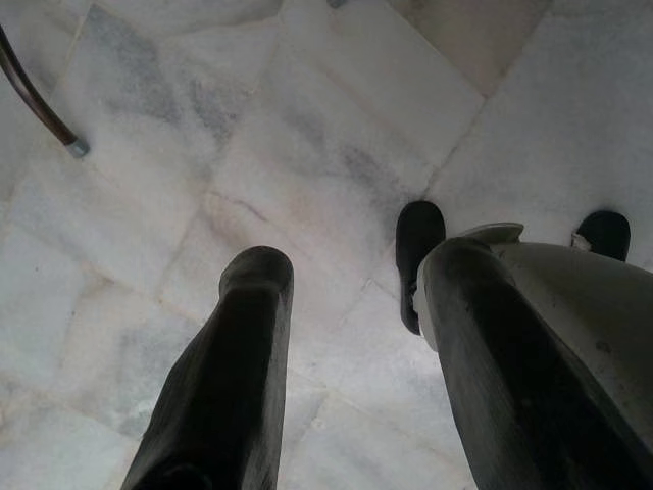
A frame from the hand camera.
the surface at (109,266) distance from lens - 24 inches
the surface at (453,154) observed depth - 21 inches
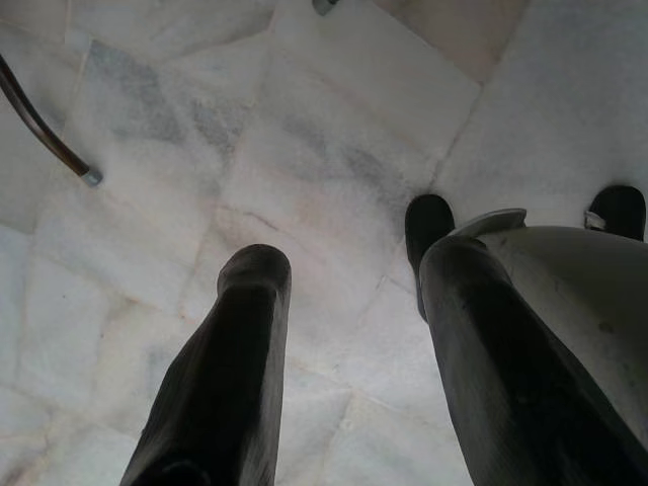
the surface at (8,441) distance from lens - 27 inches
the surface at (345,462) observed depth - 25 inches
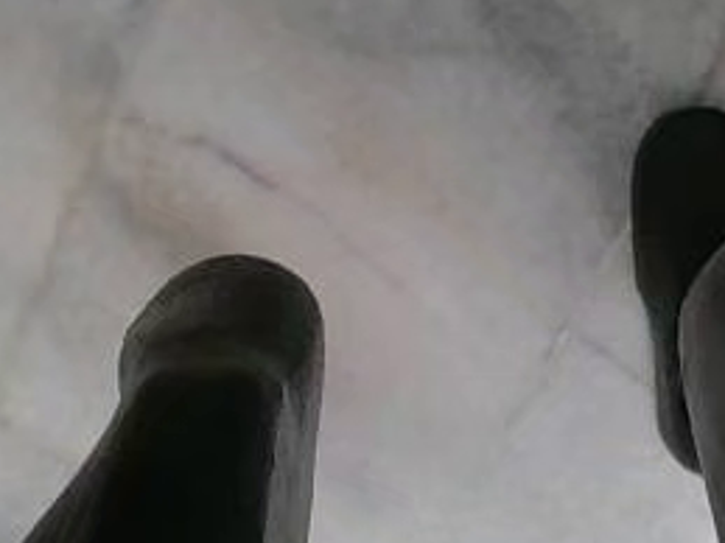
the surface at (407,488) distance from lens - 24 inches
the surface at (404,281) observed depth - 23 inches
